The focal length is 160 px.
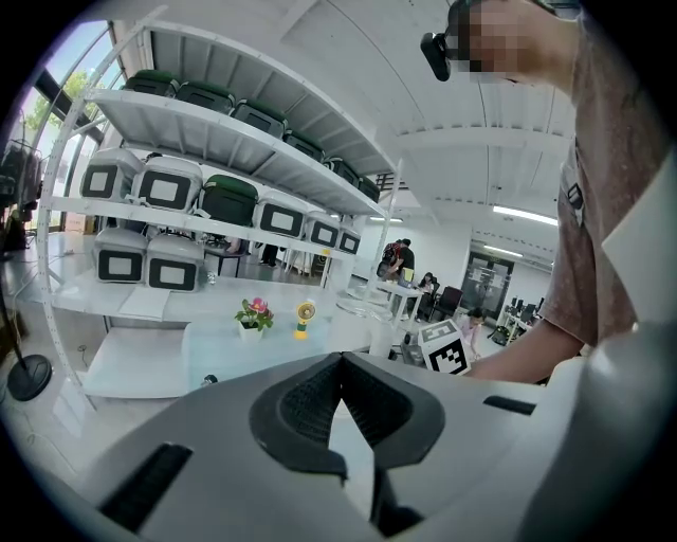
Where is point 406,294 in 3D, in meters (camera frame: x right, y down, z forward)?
(0.953, 0.330, 2.157)

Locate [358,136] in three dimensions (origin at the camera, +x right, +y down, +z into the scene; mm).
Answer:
(134, -984, 949)

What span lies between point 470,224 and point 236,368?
18.289 ft

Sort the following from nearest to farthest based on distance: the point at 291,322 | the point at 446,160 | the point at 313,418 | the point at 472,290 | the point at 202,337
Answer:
1. the point at 313,418
2. the point at 202,337
3. the point at 291,322
4. the point at 446,160
5. the point at 472,290

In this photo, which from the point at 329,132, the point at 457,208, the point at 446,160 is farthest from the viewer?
the point at 457,208

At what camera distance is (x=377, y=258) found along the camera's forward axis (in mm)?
1369

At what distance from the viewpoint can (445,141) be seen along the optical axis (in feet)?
4.789

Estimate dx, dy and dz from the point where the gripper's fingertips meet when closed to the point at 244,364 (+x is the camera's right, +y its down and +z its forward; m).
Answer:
(-0.287, 0.222, 0.282)

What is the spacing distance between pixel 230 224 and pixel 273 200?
311mm

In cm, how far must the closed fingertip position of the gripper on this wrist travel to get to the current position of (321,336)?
64.7

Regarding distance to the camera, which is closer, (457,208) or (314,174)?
(314,174)

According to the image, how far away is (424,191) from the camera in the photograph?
119.61 inches

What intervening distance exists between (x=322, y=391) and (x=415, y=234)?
207.28 inches

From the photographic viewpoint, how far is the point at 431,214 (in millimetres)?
3766

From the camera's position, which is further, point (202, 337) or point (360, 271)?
point (360, 271)

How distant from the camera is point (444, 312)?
357.8 cm

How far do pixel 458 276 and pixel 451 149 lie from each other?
3.417 meters

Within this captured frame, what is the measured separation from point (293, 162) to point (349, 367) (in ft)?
3.064

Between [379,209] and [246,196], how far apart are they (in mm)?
953

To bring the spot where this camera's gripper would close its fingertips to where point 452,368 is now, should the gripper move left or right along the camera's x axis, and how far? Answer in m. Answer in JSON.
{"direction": "right", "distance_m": 0.150}

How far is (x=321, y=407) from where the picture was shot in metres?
0.074

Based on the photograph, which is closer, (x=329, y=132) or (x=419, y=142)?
(x=329, y=132)

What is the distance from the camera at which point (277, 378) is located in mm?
68

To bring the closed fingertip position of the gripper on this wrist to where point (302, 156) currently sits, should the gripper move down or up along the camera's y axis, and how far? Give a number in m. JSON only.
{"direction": "up", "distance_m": 0.625}

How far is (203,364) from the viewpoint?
0.322m

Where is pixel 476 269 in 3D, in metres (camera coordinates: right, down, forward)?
(5.120, -0.083, 4.906)

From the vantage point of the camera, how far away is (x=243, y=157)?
752 mm
